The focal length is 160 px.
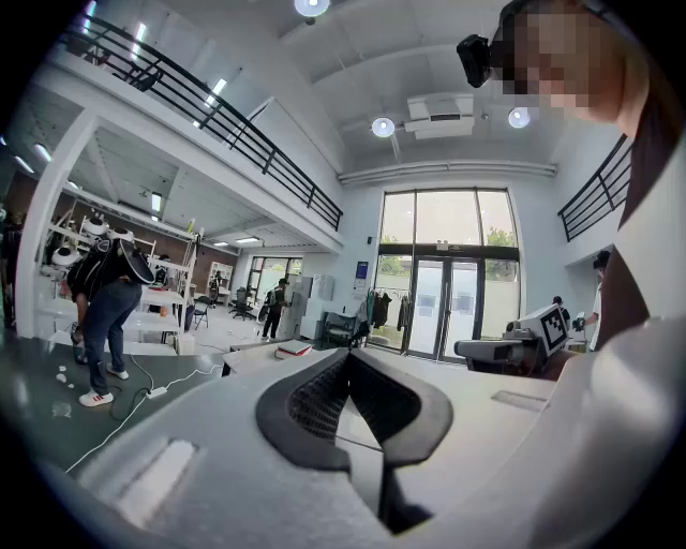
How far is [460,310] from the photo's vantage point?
319.5 centimetres

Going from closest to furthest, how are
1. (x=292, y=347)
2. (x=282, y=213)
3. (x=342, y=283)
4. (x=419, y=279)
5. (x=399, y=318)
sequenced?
(x=292, y=347) → (x=282, y=213) → (x=399, y=318) → (x=419, y=279) → (x=342, y=283)

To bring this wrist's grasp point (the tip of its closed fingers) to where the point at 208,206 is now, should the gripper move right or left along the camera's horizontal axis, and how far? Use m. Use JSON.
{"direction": "left", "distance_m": 3.211}

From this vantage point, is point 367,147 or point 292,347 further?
point 367,147

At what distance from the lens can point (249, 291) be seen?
597.3 cm

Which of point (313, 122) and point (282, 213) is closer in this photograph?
point (282, 213)

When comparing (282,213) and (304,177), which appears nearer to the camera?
(282,213)

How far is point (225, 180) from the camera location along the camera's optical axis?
5.788 ft

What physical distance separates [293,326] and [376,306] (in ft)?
7.523

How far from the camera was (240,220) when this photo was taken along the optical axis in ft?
11.995

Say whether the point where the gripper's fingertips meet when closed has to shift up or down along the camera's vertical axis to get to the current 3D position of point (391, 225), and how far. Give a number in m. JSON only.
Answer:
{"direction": "up", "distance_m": 1.289}

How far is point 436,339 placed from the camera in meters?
3.272

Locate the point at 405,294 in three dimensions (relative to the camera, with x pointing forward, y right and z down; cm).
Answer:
(366.3, 139.2, 58.4)

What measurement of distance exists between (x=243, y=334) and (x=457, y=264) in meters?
5.640

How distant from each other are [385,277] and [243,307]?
499.9cm

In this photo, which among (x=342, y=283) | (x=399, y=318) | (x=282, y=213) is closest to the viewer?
(x=282, y=213)

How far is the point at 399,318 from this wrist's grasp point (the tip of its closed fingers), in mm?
3381

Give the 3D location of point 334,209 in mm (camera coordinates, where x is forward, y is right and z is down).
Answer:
(4584, -342, -1767)

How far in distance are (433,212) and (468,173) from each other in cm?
149.0

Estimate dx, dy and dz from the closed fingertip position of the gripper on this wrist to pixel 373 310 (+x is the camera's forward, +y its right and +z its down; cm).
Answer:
(345.2, 60.1, 87.0)

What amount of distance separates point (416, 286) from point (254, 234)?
470.3 centimetres

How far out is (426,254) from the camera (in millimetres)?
3773

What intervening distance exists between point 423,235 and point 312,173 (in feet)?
10.778

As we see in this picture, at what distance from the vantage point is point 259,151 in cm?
235.6

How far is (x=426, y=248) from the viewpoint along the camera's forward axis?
12.475 ft

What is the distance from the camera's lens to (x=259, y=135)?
2.178 meters

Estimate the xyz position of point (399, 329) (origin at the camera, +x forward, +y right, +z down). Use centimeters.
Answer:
(311.0, 107.6, 123.2)
